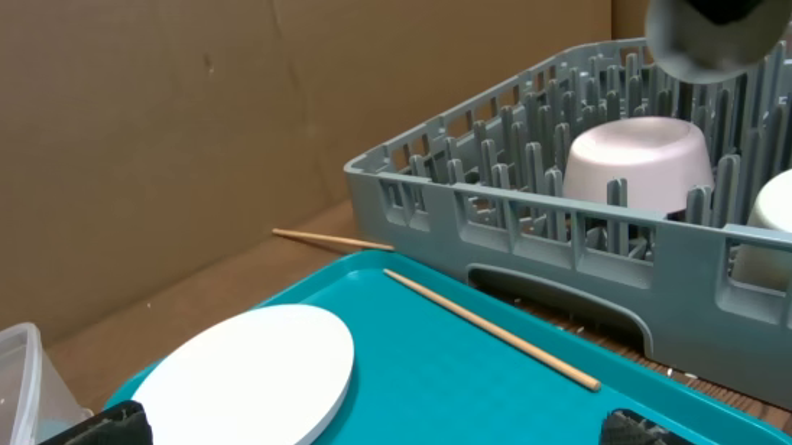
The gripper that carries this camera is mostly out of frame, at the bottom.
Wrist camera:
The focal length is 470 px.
Lateral offset direction of the white plate at pixel x=239, y=396 relative to the TCP: left or right? Left, I think.
How far does the hand have to reach forward to get level with the grey rack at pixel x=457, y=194? Roughly 300 mm.
Along the line the hand is pointing, how far ahead of the fingertips does the white plate at pixel x=239, y=396 lie? Looks like 212 mm.
Exercise: find the lateral displacement from the fingertips to the grey rack. Roughly 66 mm right for the grey rack.
